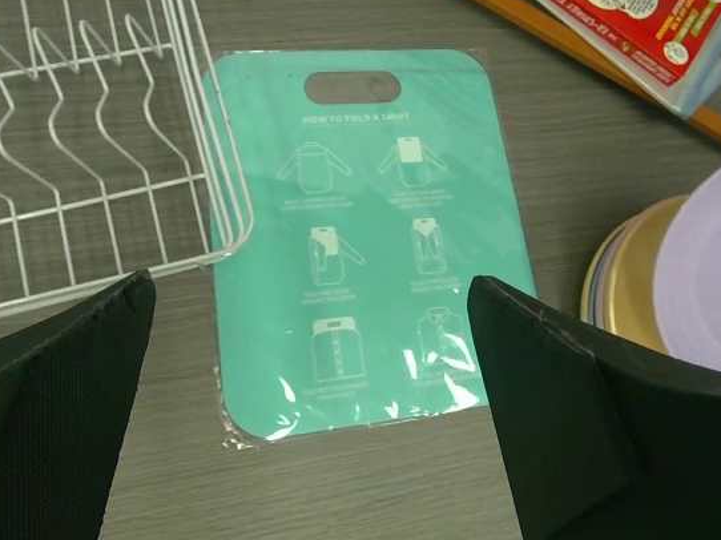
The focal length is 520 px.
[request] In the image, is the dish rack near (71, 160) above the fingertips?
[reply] yes
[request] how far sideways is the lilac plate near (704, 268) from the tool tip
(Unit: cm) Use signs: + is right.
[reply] +25.7
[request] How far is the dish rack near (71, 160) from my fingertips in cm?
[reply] 30.8
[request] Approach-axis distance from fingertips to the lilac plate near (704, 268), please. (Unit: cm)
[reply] 11.5
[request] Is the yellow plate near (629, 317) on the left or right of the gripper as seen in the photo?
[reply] right
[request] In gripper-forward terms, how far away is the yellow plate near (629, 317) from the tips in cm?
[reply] 9.8
